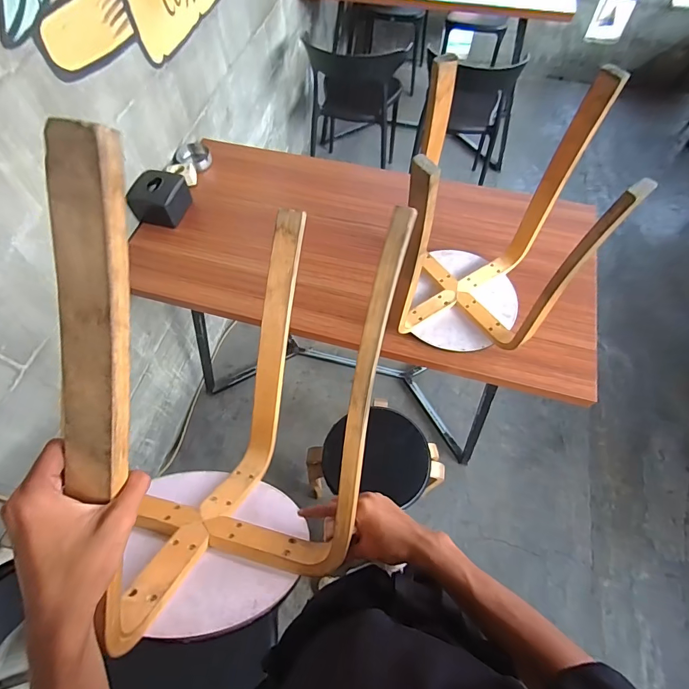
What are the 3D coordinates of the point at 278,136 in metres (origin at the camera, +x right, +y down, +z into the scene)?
(-0.311, -0.978, 1.889)

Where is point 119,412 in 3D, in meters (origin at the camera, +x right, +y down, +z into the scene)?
(-0.162, 0.049, 0.279)

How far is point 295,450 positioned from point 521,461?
33.02 inches

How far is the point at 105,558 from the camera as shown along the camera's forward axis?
0.864ft

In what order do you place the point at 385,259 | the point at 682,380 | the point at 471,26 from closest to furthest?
the point at 385,259 → the point at 682,380 → the point at 471,26

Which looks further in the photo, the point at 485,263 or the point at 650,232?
the point at 650,232

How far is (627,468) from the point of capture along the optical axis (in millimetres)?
1442

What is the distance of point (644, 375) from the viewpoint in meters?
1.563

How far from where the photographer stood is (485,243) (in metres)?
1.074

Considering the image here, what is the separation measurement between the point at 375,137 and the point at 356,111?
336 millimetres

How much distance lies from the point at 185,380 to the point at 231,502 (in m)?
1.066

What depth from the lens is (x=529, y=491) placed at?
1423mm

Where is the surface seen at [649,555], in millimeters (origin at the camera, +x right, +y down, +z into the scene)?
(1026, 714, 1319)

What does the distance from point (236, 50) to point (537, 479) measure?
185.2 cm

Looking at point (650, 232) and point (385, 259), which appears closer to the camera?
point (385, 259)

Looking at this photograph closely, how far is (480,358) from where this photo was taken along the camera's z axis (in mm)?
892

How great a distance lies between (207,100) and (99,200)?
4.215 ft

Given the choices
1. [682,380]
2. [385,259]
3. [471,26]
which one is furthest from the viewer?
[471,26]

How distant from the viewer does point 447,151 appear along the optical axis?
2.267 meters

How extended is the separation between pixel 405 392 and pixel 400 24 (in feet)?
7.035

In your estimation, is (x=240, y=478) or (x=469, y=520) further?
(x=469, y=520)

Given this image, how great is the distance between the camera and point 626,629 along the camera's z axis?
1.240m

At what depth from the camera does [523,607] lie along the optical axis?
40.3cm
